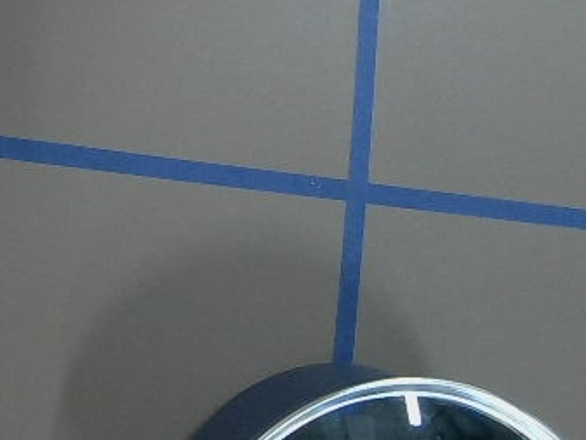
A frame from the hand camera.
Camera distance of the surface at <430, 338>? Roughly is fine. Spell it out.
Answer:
forty centimetres
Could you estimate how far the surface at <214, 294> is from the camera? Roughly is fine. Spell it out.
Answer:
thirty-seven centimetres
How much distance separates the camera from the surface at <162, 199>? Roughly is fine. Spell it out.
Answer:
thirty-seven centimetres
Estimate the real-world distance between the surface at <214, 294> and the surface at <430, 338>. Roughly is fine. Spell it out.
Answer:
eleven centimetres
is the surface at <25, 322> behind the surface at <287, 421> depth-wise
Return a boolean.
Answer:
true
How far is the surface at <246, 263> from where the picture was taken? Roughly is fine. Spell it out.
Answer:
thirty-eight centimetres
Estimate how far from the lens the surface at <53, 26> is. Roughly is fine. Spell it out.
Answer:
thirty-six centimetres
